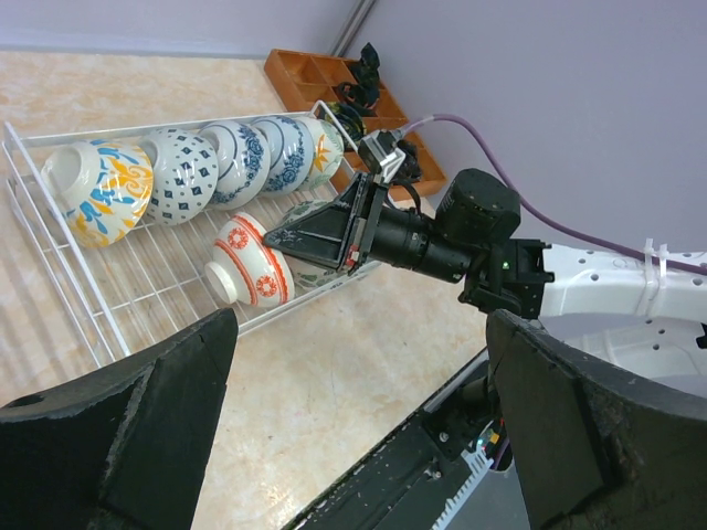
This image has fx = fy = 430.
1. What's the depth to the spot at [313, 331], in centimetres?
60.5 centimetres
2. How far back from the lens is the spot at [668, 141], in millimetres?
662 millimetres
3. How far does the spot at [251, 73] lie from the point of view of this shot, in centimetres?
81.9 centimetres
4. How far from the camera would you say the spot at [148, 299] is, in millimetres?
507 millimetres
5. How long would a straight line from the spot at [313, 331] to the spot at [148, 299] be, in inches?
8.5 inches
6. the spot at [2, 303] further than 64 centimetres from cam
no
